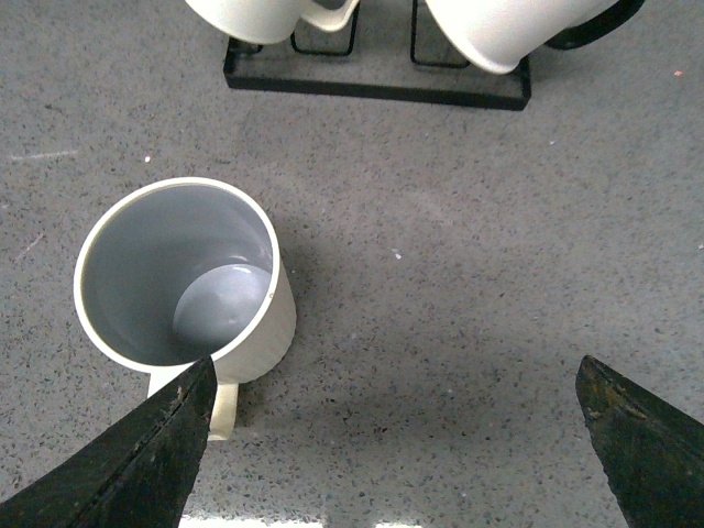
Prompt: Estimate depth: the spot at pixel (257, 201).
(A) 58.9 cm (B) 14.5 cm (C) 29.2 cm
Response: (C)

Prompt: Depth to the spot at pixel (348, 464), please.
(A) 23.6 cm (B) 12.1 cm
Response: (A)

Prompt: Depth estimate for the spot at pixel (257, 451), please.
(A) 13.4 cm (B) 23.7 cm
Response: (B)

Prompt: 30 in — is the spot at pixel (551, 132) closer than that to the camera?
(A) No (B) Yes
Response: (B)

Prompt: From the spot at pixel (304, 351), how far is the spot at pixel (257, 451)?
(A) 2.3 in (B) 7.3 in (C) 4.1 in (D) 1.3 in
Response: (A)

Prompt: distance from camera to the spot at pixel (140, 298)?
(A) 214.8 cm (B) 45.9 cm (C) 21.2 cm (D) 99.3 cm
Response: (C)

